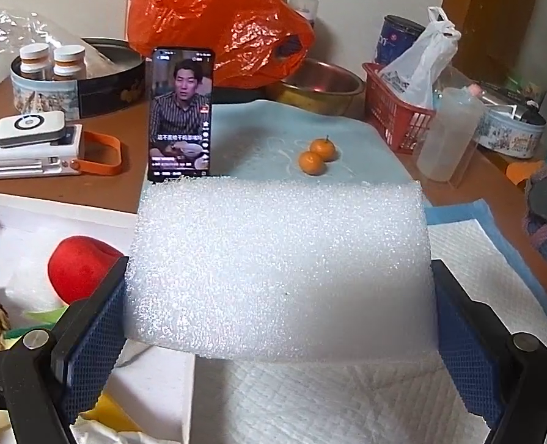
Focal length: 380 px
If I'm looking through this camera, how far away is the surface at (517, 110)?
roughly 664 millimeters

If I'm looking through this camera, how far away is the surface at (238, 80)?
roughly 560 millimeters

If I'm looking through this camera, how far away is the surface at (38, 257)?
roughly 318 millimeters

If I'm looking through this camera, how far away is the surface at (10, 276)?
roughly 293 millimeters

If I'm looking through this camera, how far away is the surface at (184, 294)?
roughly 98 millimeters

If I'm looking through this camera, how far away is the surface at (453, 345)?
roughly 85 millimeters

